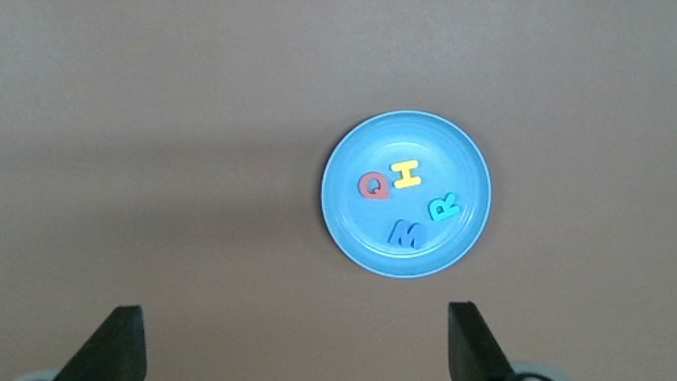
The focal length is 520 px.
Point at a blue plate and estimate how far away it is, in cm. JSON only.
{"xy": [406, 183], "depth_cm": 61.3}
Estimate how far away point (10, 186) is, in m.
0.62
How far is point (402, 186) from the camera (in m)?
0.61
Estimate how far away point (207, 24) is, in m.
0.60
